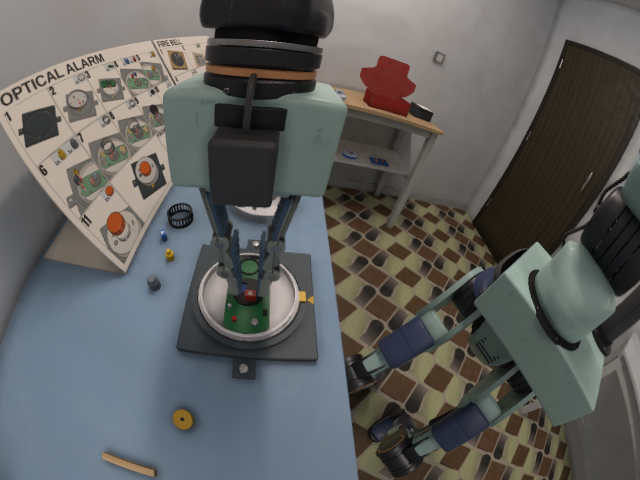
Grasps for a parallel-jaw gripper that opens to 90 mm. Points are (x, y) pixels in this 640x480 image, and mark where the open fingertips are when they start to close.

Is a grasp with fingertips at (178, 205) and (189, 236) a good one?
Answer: No

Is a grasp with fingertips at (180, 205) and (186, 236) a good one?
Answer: No

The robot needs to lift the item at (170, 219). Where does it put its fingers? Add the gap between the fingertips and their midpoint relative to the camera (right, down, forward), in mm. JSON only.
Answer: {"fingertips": [[169, 231], [198, 211]], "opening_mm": 60, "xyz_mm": [-210, -30, 342]}

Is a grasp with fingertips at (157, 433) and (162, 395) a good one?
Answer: No

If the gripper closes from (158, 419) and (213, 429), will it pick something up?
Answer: Yes

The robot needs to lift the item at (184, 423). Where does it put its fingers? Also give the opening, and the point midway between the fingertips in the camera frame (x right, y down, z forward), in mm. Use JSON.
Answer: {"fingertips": [[184, 439], [187, 401]], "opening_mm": 41, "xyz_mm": [-128, 172, 167]}

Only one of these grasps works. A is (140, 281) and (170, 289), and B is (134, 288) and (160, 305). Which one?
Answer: A

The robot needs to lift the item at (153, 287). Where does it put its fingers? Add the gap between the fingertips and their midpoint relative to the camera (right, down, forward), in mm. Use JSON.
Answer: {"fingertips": [[143, 292], [166, 278]], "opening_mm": 37, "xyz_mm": [-205, 57, 257]}

